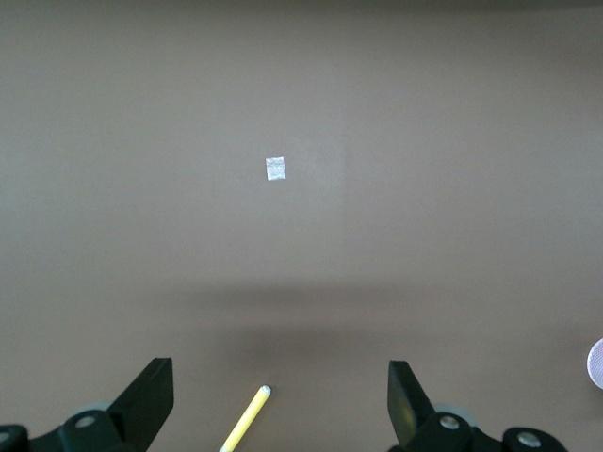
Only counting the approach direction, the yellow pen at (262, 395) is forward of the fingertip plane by 30.7 cm.
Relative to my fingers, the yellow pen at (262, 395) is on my left.
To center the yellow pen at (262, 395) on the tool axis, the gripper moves 4.7 cm left and 18.6 cm down.
